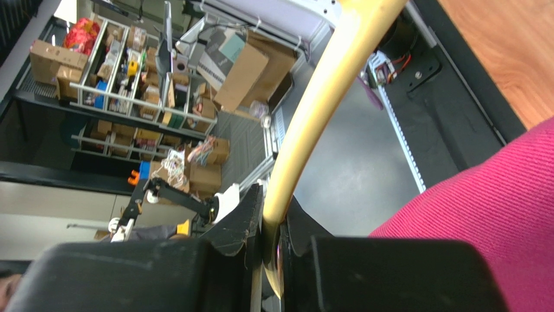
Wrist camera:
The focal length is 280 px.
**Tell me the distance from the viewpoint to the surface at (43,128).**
401.0 cm

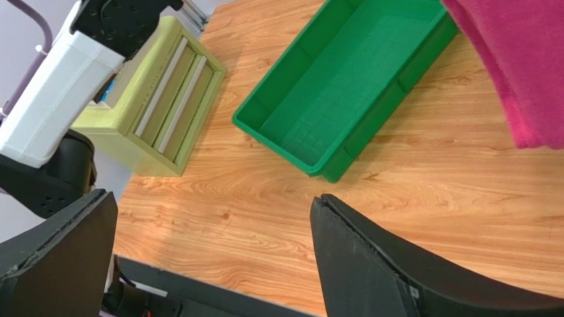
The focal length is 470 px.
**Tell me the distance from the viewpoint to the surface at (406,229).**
61.9 cm

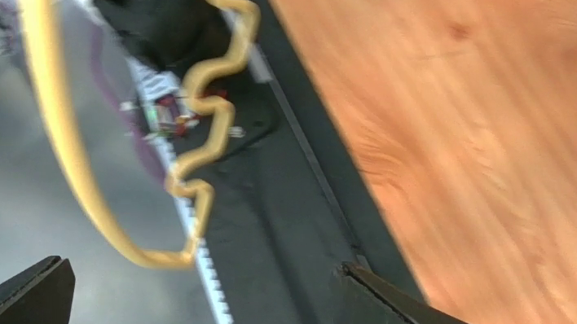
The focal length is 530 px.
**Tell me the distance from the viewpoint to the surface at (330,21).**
50.5 cm

